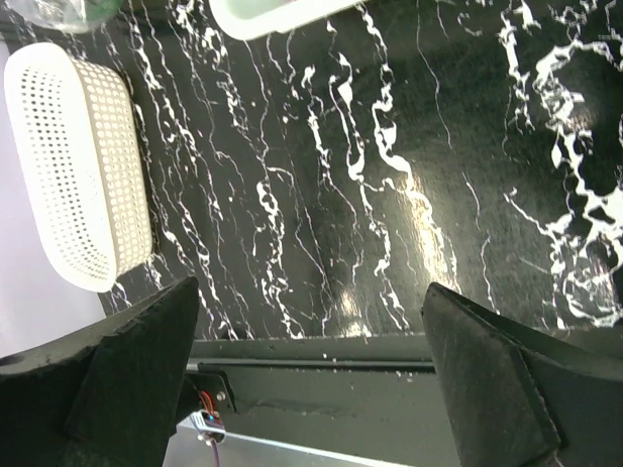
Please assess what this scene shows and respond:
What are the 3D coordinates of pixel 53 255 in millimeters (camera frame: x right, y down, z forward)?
(-461, 40, 698)

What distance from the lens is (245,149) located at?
47.9cm

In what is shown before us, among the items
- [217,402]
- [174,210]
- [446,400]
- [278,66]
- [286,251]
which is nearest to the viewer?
[446,400]

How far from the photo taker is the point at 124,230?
1.906 feet

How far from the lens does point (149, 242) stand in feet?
2.080

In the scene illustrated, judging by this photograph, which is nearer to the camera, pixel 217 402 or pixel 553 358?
pixel 553 358

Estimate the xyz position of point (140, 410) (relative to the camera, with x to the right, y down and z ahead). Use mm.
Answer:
(-44, 46, 101)

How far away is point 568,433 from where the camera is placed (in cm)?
6.4

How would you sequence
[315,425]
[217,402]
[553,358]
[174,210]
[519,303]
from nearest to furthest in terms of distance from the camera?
[553,358] → [519,303] → [315,425] → [174,210] → [217,402]

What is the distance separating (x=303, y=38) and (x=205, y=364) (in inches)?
20.16

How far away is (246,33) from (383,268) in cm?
25.1

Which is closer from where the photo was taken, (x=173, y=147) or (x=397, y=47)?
(x=397, y=47)

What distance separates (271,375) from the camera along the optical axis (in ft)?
1.818

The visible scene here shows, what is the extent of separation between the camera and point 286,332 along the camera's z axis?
517 mm

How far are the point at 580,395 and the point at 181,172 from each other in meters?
0.559

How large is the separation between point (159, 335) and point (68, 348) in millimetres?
30

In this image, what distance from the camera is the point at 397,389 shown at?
0.435 meters

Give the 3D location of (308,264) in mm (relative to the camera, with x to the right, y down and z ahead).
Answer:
(-4, 37, 468)

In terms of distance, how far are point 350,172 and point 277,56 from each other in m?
0.148

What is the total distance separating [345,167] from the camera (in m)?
0.407

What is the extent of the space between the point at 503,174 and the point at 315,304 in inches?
9.99

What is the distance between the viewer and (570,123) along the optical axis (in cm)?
29.0

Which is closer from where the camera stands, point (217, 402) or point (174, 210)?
point (174, 210)
